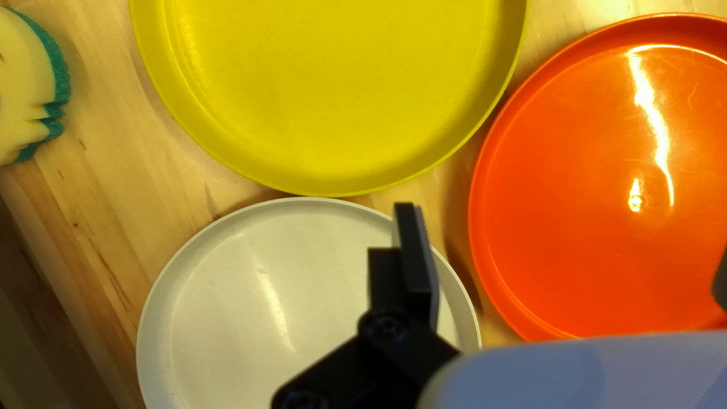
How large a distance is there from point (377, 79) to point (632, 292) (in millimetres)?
244

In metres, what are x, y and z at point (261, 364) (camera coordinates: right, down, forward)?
(-0.078, 0.123, 0.413)

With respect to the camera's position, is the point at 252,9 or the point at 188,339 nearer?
the point at 252,9

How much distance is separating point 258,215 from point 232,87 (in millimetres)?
89

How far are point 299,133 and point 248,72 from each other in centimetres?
5.2

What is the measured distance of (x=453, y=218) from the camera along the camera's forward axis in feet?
1.310

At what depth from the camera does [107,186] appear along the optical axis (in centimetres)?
38.8

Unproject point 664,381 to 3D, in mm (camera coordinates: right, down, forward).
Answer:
(40, 23, 72)

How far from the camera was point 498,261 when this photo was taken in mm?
402

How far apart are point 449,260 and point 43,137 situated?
0.292 meters

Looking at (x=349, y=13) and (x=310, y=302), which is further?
(x=310, y=302)

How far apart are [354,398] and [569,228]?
34.0 cm

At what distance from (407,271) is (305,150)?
278 millimetres

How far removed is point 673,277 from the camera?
0.407 m

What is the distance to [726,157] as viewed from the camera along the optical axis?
391 mm

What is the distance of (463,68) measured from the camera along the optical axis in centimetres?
37.6

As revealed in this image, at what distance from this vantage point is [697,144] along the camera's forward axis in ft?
1.277

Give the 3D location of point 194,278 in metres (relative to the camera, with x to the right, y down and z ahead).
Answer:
(-0.125, 0.055, 0.398)

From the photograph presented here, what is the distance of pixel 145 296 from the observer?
0.404m

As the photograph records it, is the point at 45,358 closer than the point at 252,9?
No

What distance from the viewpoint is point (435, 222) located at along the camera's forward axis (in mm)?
399
